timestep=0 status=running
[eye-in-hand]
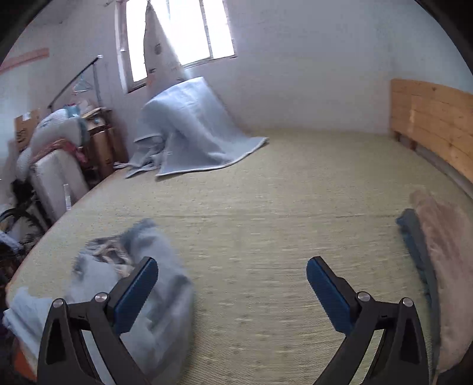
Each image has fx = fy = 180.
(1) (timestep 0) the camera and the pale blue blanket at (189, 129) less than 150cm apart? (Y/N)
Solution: Y
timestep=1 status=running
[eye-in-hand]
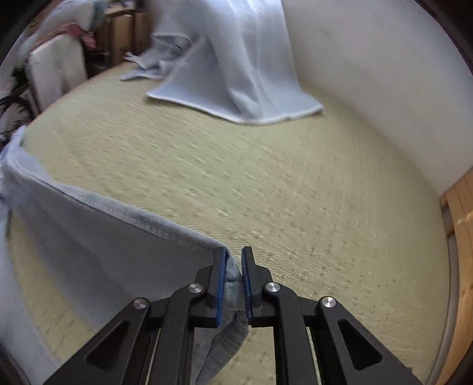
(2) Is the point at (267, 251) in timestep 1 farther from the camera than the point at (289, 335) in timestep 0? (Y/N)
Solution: Y
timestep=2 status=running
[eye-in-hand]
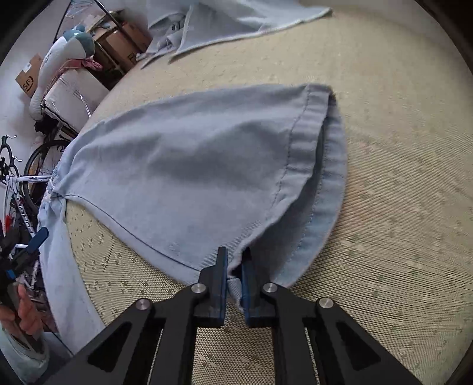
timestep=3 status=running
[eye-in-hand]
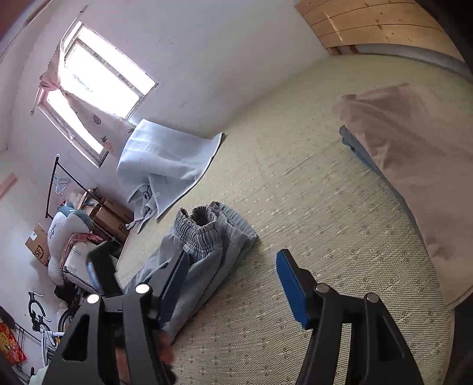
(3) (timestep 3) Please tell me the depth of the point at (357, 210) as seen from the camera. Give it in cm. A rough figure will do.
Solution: Approximately 26cm
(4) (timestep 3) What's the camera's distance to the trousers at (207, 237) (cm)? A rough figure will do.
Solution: Approximately 36cm
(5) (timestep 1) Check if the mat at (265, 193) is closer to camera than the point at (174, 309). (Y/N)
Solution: N
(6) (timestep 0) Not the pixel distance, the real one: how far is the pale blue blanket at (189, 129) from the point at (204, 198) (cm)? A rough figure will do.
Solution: Approximately 47cm
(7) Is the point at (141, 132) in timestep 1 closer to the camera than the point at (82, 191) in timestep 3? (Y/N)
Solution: Y
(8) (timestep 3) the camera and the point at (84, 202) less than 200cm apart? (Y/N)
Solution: Y
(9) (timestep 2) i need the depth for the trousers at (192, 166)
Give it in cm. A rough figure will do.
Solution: Approximately 19cm
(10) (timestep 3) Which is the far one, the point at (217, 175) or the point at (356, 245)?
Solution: The point at (217, 175)
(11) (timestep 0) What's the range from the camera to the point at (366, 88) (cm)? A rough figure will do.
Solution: Approximately 86cm
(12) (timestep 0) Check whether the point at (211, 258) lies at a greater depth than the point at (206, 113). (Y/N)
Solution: N
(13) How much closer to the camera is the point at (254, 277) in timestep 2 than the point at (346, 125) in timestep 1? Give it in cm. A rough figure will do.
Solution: 53cm
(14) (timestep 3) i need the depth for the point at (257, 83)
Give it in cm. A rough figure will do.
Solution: Approximately 110cm
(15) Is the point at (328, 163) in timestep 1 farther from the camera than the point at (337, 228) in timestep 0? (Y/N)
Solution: Y
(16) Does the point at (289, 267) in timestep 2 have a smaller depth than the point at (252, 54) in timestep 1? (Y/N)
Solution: Y
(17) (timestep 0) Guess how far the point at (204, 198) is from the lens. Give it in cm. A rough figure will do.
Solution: Approximately 55cm
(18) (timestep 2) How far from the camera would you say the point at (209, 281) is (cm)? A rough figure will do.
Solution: Approximately 9cm
